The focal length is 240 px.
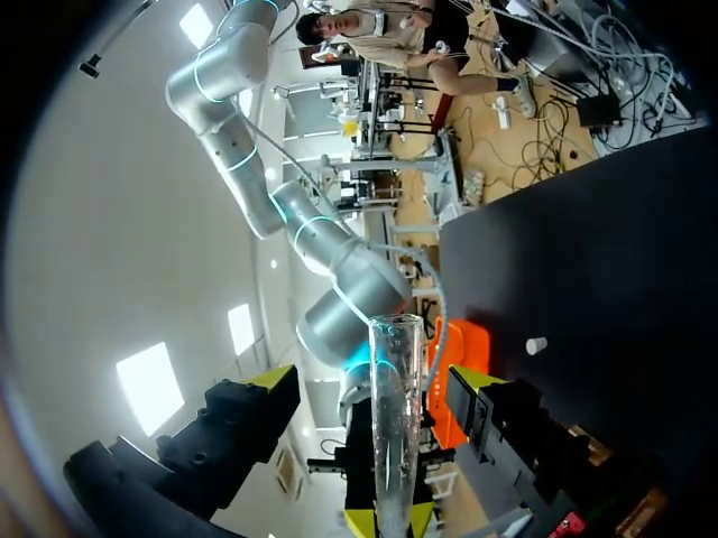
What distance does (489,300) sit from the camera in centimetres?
41.2

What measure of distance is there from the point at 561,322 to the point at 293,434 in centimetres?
489.1

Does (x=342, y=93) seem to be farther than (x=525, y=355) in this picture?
Yes

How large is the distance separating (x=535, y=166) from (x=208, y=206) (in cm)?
304.7

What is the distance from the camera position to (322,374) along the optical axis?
5.423 meters

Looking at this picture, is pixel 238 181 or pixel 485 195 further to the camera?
pixel 485 195

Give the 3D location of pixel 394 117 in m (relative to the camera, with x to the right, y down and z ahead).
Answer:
(0.392, -2.751, 3.308)

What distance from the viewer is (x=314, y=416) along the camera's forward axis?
17.819ft

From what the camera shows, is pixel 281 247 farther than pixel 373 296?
Yes

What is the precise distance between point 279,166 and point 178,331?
435.5 centimetres

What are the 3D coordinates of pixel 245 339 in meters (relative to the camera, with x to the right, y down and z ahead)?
(-1.730, 0.803, 2.891)

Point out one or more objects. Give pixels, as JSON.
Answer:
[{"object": "tube", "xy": [397, 427]}]

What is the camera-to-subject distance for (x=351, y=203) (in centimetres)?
487.4

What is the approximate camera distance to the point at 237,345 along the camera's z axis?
8.679 feet

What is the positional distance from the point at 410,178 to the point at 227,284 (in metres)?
3.122

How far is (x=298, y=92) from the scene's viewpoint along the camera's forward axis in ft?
15.411

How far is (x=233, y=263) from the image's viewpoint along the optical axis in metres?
2.870

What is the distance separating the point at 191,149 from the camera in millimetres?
1684
